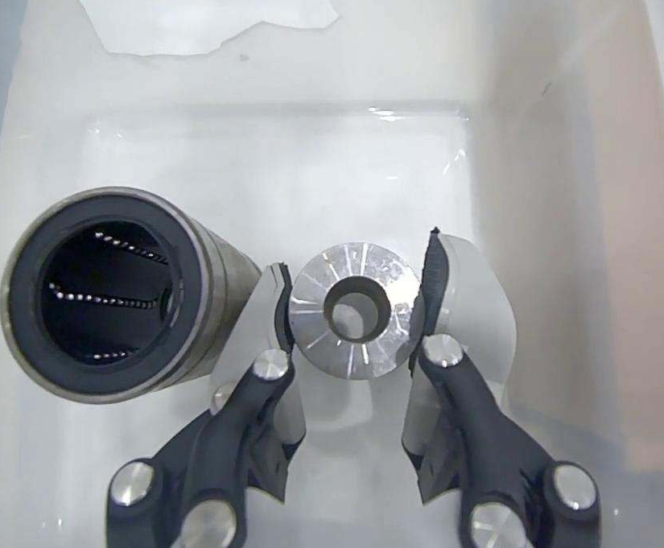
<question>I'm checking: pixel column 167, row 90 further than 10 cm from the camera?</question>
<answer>yes</answer>
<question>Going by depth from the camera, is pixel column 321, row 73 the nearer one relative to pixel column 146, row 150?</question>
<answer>yes</answer>
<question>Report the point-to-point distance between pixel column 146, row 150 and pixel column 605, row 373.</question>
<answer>19.2 cm</answer>
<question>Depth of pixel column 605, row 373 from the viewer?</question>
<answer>8.6 cm</answer>
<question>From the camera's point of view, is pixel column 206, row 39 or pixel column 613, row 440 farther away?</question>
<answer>pixel column 206, row 39</answer>
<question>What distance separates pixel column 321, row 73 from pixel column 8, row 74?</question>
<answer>11.7 cm</answer>
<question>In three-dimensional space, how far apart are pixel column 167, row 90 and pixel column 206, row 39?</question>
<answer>3.8 cm</answer>
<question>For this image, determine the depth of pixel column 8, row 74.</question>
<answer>14.7 cm</answer>
